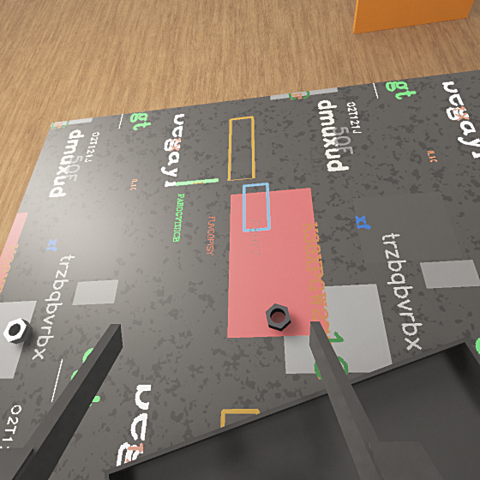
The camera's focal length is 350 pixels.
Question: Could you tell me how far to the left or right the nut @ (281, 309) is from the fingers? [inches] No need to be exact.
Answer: 2 in right.

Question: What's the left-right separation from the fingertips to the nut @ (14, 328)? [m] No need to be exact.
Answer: 0.20 m left.

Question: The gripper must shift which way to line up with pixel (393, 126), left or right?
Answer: Right.

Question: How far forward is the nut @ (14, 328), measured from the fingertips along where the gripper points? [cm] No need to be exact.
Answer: 14 cm.

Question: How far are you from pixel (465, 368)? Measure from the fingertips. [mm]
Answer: 203 mm.

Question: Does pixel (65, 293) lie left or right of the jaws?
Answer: Left.

